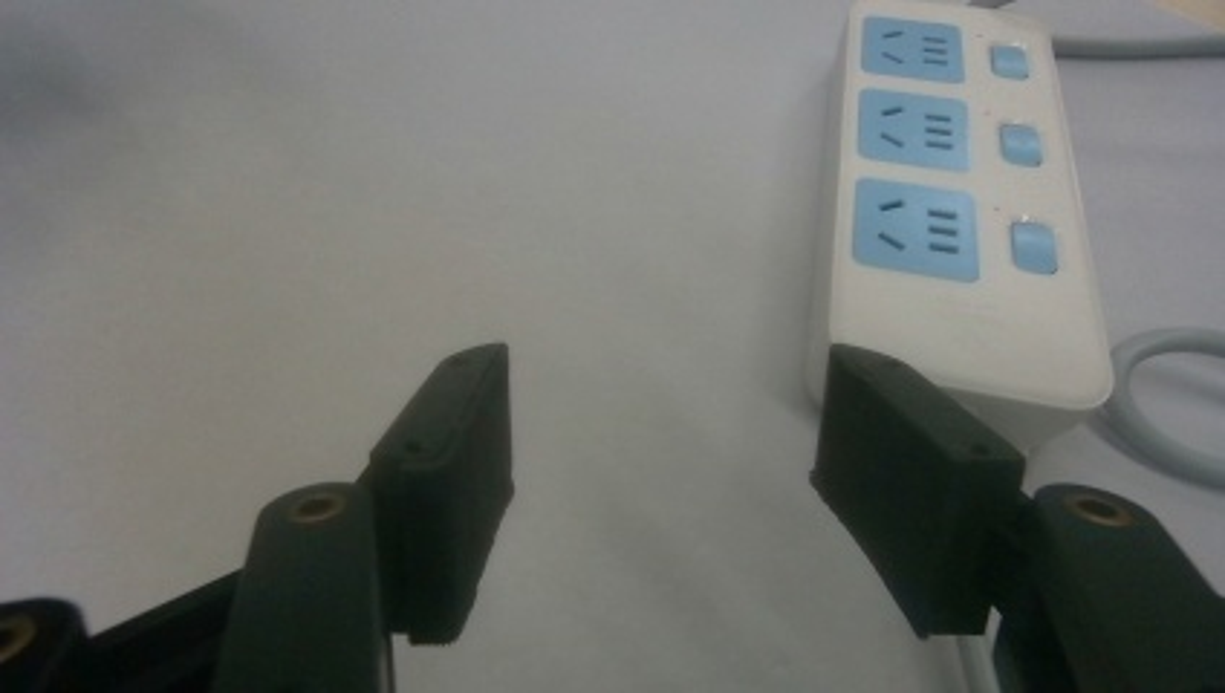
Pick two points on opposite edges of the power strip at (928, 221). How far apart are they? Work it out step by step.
Actual size: about 7.2 cm
Endpoints: (824, 212), (1083, 235)
Size in the image = sqrt((1083 - 824)^2 + (235 - 212)^2) = 260 px
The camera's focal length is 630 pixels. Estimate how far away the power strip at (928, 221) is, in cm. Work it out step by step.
Depth = focal length * actual size / size in the image = 630 * 7.2 / 260 = 17.4 cm
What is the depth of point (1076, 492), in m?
0.067
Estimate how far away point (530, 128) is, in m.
0.247
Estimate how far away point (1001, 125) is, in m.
0.200
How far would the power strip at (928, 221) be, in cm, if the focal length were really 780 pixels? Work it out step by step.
Depth = focal length * actual size / size in the image = 780 * 7.2 / 260 = 21.6 cm
